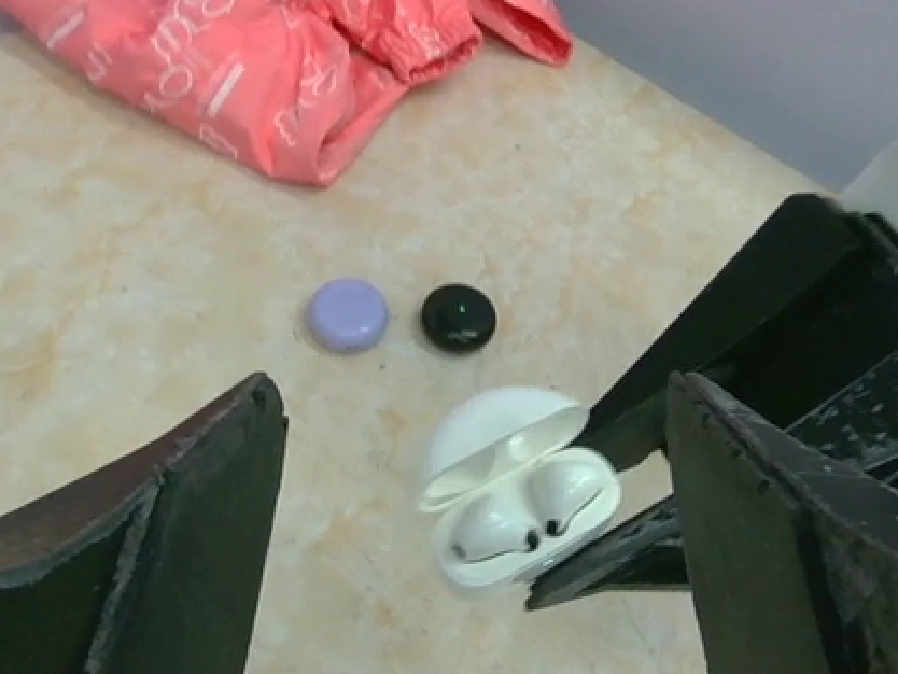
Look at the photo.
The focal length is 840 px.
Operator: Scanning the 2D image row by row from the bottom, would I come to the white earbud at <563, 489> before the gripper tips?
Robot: Yes.
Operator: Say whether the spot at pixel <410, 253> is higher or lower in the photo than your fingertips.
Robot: In the photo, the spot at pixel <410, 253> appears higher than the fingertips.
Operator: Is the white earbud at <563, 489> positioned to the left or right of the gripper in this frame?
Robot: Right, as far as I can tell.
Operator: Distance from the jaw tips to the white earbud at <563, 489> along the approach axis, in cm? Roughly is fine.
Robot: 1 centimetre in the pointing direction.
